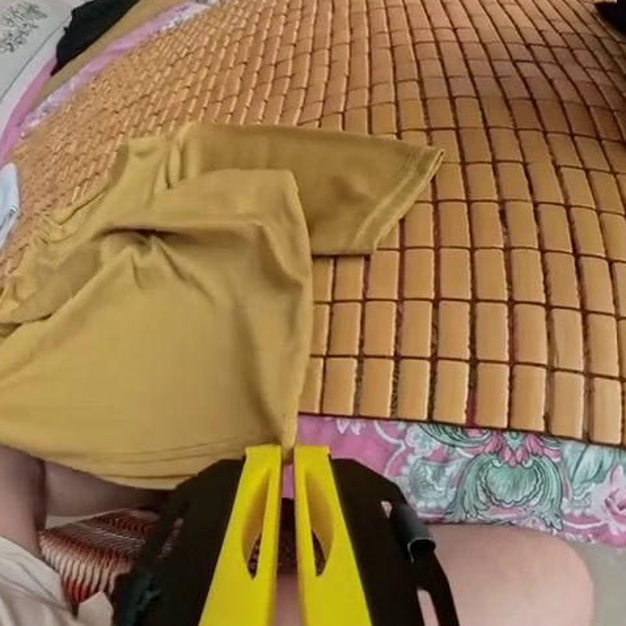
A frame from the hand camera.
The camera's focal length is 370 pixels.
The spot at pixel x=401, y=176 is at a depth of 293 mm.
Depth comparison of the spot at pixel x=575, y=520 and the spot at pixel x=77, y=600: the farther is the spot at pixel x=77, y=600.
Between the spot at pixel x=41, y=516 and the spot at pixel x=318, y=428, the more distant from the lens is the spot at pixel x=41, y=516.
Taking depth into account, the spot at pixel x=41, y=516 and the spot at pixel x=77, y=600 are 199 mm apart.
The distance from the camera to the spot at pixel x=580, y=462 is 180 mm.
